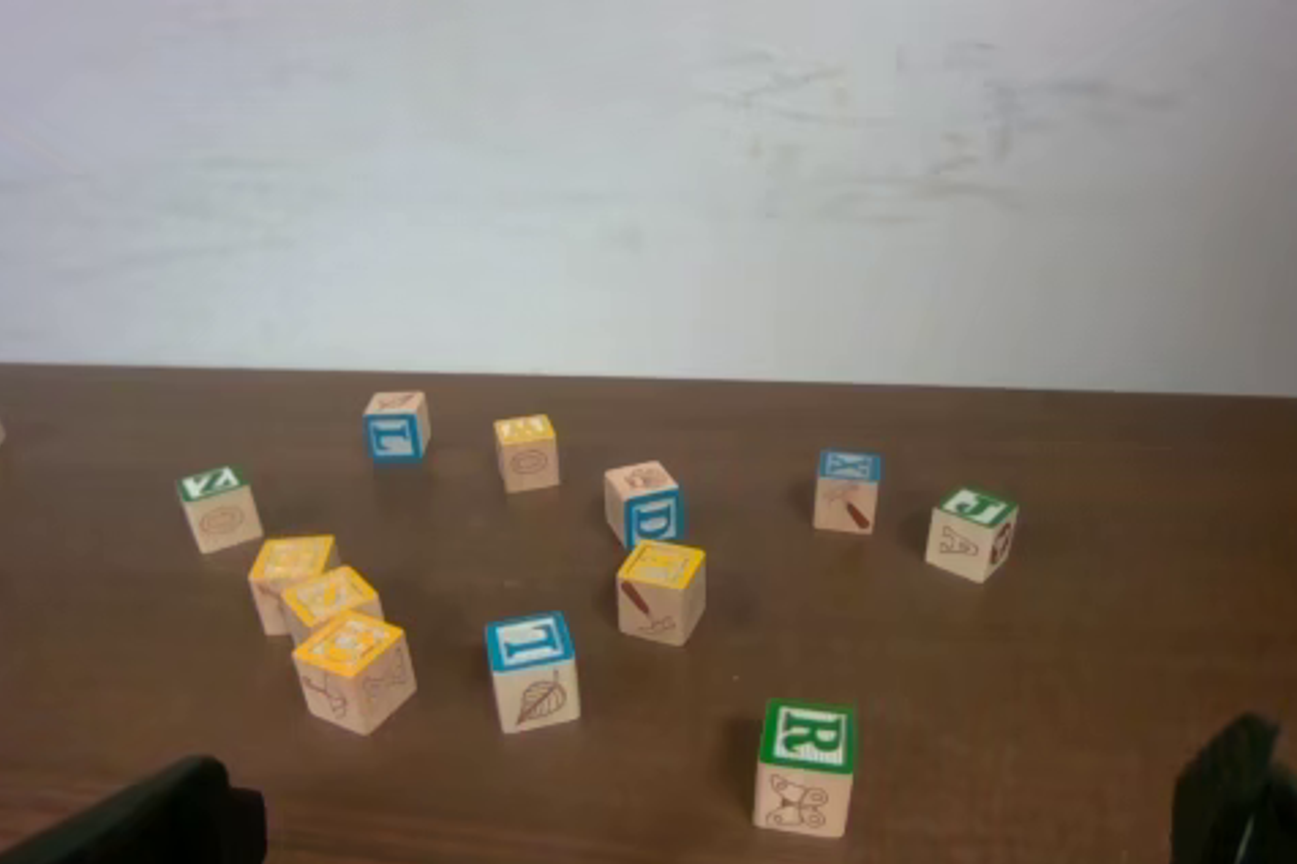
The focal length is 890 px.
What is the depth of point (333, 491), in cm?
49.3
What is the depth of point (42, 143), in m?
0.584
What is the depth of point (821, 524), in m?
0.453
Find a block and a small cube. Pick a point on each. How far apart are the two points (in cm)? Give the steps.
Block: at (807, 750), depth ~ 28.4 cm
Small cube: at (971, 530), depth ~ 40.6 cm
Gap across the image ~ 11.4 cm
Depth gap = 40.6 - 28.4 = 12.2 cm
Total distance = sqrt(gap across the image**2 + depth gap**2) = sqrt(11.4**2 + 12.2**2) = 16.7 cm
